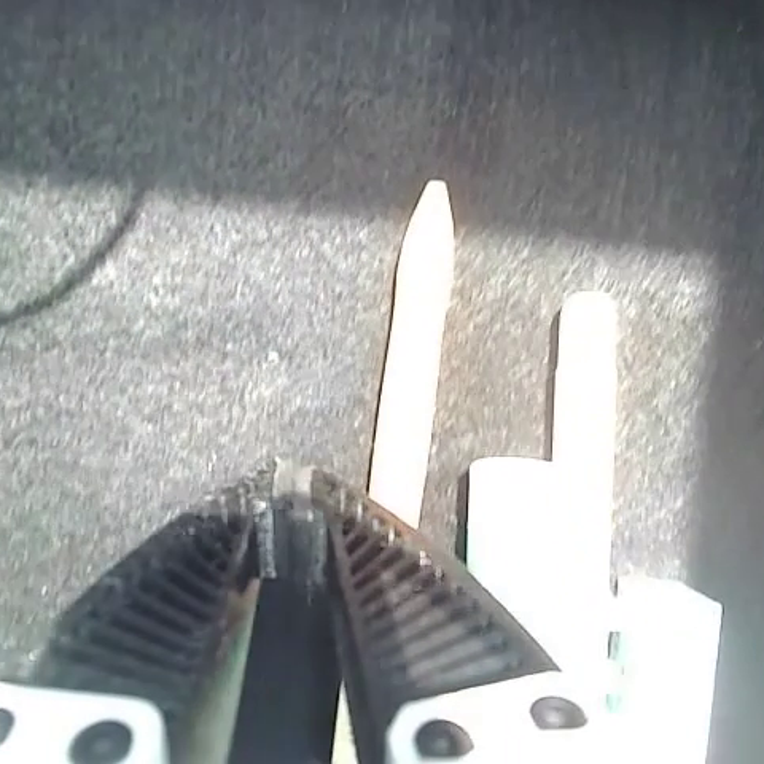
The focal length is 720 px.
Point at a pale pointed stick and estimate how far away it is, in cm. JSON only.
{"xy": [409, 365], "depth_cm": 16.0}
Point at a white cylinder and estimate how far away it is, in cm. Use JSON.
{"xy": [586, 382], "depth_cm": 16.6}
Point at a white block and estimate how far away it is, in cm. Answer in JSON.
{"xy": [535, 534], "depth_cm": 16.4}
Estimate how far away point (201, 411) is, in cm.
15.9
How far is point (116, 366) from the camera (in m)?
0.16
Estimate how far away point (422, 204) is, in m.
0.16
